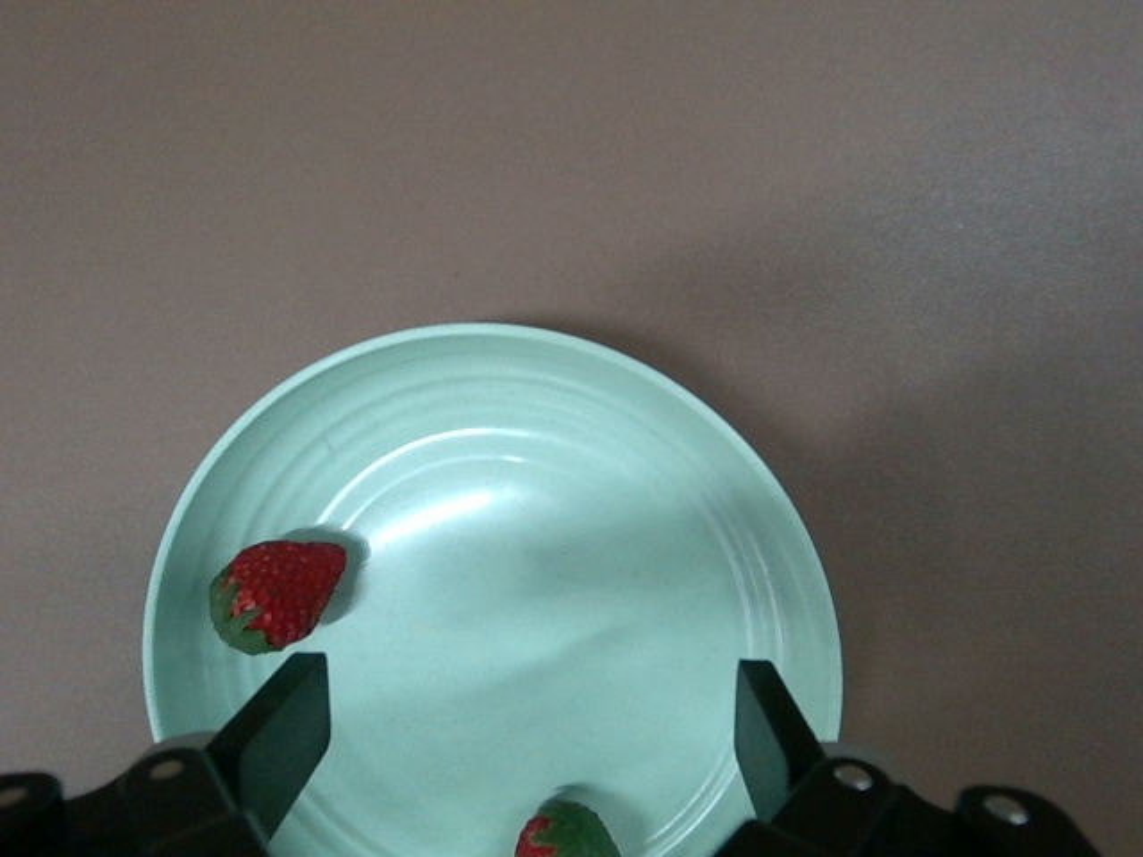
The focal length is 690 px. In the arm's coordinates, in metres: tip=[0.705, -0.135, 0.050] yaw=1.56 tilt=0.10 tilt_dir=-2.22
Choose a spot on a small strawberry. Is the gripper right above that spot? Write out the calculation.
Small strawberry: at (272, 593)
Where the gripper would land: (556, 633)
Gap right in the picture ≈ -0.077 m
Gap up in the picture ≈ 0.019 m
Picture right, in the arm's axes = (cos(yaw), sin(yaw)) = (cos(1.56), sin(1.56)) = (0.011, 1.000)
Picture up, in the arm's axes = (-sin(yaw), cos(yaw)) = (-1.000, 0.011)
Move = gap right · picture right + gap up · picture up = -0.077 · (0.011, 1.000) + 0.019 · (-1.000, 0.011) = (-0.020, -0.077) m
New position = tip + move = (0.705, -0.135) + (-0.020, -0.077) = (0.685, -0.212) m
Distance to move = √((-0.020)² + (-0.077)²) = 0.080 m
Lined up (within 0.02 m)? 0.080 ≥ 0.02, so no
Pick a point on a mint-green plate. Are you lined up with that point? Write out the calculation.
Mint-green plate: at (584, 549)
Where the gripper would land: (556, 633)
Gap right in the picture ≈ 0.010 m
Gap up in the picture ≈ 0.027 m
Picture right, in the arm's axes = (cos(yaw), sin(yaw)) = (cos(1.56), sin(1.56)) = (0.011, 1.000)
Picture up, in the arm's axes = (-sin(yaw), cos(yaw)) = (-1.000, 0.011)
Move = gap right · picture right + gap up · picture up = 0.010 · (0.011, 1.000) + 0.027 · (-1.000, 0.011) = (-0.027, 0.010) m
New position = tip + move = (0.705, -0.135) + (-0.027, 0.010) = (0.678, -0.125) m
Distance to move = √((-0.027)² + 0.010²) = 0.029 m
Lined up (within 0.02 m)? 0.029 ≥ 0.02, so no
